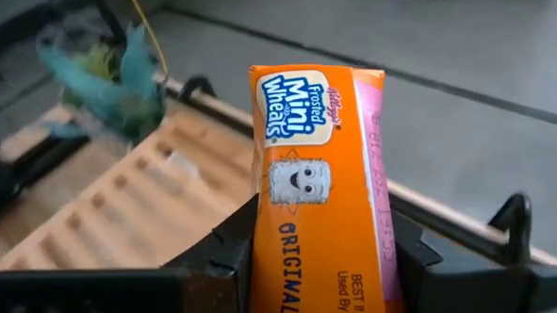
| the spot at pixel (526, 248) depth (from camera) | 33.7cm |
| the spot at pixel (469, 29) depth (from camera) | 191.7cm |
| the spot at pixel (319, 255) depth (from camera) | 6.6cm |
